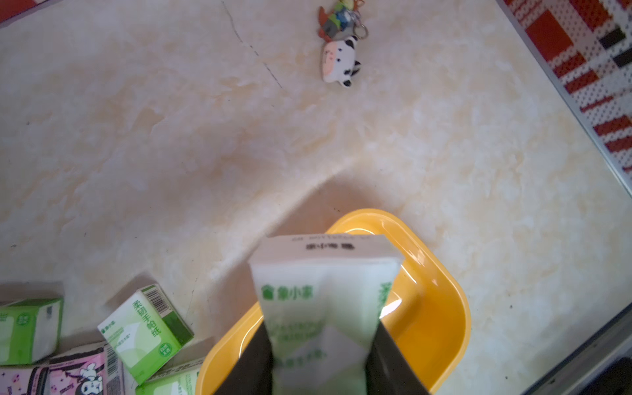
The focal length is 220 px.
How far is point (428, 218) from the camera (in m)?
0.282
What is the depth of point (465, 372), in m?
0.263
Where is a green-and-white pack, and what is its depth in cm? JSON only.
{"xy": [145, 331], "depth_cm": 22.6}
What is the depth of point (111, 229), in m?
0.260
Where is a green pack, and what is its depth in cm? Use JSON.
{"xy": [174, 381], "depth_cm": 22.2}
